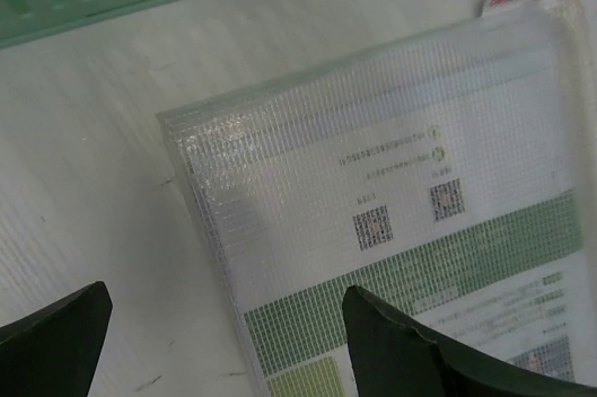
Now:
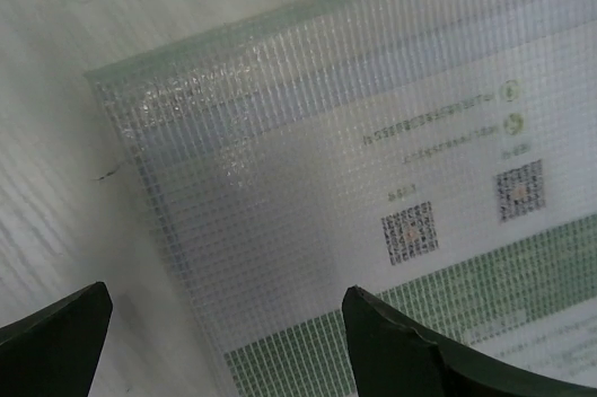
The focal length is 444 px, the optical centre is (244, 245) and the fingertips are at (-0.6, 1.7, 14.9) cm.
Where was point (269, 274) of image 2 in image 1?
[277, 253]
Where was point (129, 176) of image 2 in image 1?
[182, 182]
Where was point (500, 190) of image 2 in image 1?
[433, 198]
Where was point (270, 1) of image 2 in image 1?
[277, 72]
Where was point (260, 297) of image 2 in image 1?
[270, 269]
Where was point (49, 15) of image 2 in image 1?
[135, 77]
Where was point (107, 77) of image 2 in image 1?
[172, 116]
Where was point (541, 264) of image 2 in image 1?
[465, 252]
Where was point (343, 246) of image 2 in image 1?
[327, 235]
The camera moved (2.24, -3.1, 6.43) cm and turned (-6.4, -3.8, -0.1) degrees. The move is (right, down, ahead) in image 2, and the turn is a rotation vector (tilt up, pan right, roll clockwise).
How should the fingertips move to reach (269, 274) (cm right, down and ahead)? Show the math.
Same point in image 1: (277, 253)
Lens distortion: small
Without the rotation = (277, 253) rotated by (6.4, 3.8, 0.1) degrees = (307, 203)
Parallax in y = 203 − 274 = -71 px
Pixels from centre = 203 − 245 = -42 px
Depth = (focal length × move down − pixels from centre × move ahead) ÷ parallax = (444 × (-3.1) − (-42) × 6.43) ÷ (-71) = (-1376.4 − (-270.06)) ÷ (-71) = -1106.34 ÷ (-71) = 15.6 cm
Right of the camera = (x − centre x) × depth ÷ focal length = (269 − 244) × 15.6 ÷ 444 = 0.9 cm
Down from the camera = (y − centre y) × depth ÷ focal length = (274 − 245) × 15.6 ÷ 444 = 1.0 cm
Offset = (right, down, depth) − fingertips = (0.9, 1.0, 15.6) − (-0.6, 1.7, 14.9) = (1.5, -0.7, 0.7) cm
Between the fingers? maybe
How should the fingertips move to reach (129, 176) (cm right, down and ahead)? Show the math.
Same point in image 1: (182, 182)
Lens distortion: small
Without the rotation = (182, 182) rotated by (6.4, 3.8, 0.1) degrees = (211, 131)
Parallax in x = 211 − 129 = 82 px
Pixels from centre = 211 − 244 = -33 px
Depth = (focal length × move right − pixels from centre × move ahead) ÷ parallax = (444 × 2.24 − (-33) × 6.43) ÷ 82 = (994.56 − (-212.19)) ÷ 82 = 1206.75 ÷ 82 = 14.7 cm
Right of the camera = (x − centre x) × depth ÷ focal length = (129 − 244) × 14.7 ÷ 444 = -3.8 cm
Down from the camera = (y − centre y) × depth ÷ focal length = (176 − 245) × 14.7 ÷ 444 = -2.3 cm
Offset = (right, down, depth) − fingertips = (-3.8, -2.3, 14.7) − (-0.6, 1.7, 14.9) = (-3.2, -4.0, -0.2) cm
Between the fingers? no
